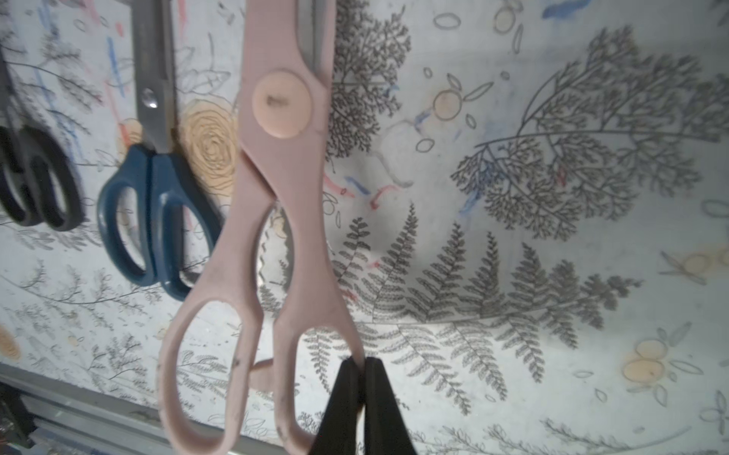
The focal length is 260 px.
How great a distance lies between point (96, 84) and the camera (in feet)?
0.385

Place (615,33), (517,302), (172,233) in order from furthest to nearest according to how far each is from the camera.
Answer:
(172,233), (517,302), (615,33)

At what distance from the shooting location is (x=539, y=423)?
0.118 metres

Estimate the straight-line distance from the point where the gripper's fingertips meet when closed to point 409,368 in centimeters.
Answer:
4.1

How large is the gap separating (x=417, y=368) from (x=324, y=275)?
0.246 ft

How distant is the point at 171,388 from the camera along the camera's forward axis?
0.086 metres

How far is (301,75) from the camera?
0.235 ft

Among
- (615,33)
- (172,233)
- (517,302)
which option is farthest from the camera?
(172,233)

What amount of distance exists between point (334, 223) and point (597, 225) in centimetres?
9.5

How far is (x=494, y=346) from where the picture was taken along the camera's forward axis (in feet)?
0.364

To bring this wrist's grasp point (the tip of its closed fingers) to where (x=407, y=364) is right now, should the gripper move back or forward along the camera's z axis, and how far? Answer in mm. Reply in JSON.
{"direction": "forward", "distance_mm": 30}

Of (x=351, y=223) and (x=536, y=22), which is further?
(x=351, y=223)

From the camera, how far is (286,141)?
7.5 centimetres

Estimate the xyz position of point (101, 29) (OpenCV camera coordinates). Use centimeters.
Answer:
(-11.1, -7.8, 10.8)

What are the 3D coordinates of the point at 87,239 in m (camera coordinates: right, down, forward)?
(-0.164, 0.007, 0.152)

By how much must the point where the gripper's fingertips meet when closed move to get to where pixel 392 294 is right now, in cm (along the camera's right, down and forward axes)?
(1.3, -2.2, 2.0)

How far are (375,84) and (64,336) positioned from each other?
28.1 centimetres

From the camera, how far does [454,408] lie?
127 mm

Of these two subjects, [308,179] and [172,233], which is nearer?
[308,179]

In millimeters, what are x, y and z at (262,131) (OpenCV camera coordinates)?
(-29, -26, 74)

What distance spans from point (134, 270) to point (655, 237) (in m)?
0.227

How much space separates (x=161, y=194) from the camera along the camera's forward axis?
115 mm

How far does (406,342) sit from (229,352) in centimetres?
10.8

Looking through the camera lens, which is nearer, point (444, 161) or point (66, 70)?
point (444, 161)

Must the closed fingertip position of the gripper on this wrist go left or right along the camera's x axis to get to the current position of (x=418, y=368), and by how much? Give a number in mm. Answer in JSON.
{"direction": "right", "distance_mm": 28}

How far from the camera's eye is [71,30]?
11.2 centimetres

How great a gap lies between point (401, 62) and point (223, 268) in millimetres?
86
